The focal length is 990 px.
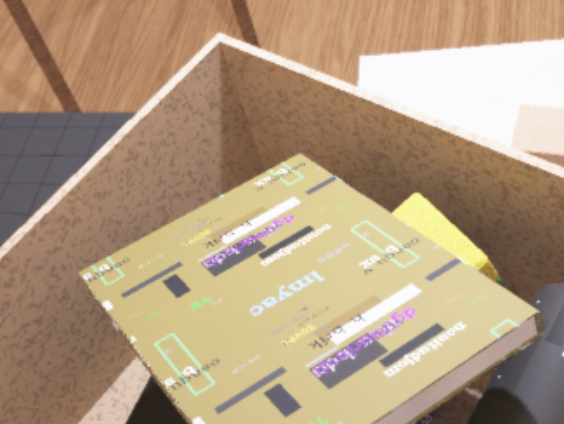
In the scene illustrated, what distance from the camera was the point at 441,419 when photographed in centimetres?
64.4

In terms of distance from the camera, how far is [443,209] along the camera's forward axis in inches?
25.23

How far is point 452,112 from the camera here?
0.811 m

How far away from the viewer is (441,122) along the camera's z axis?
579mm

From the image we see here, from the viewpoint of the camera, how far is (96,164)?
617 mm

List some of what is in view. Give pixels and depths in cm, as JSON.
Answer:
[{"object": "book", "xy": [304, 327], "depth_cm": 49.7}, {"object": "jar", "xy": [554, 410], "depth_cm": 48.8}]

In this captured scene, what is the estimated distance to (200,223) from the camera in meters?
0.605

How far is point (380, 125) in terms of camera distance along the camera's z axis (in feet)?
2.018

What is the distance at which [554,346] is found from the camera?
0.501 meters

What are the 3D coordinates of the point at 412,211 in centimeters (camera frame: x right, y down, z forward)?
(7.3, 0.0, 55.5)
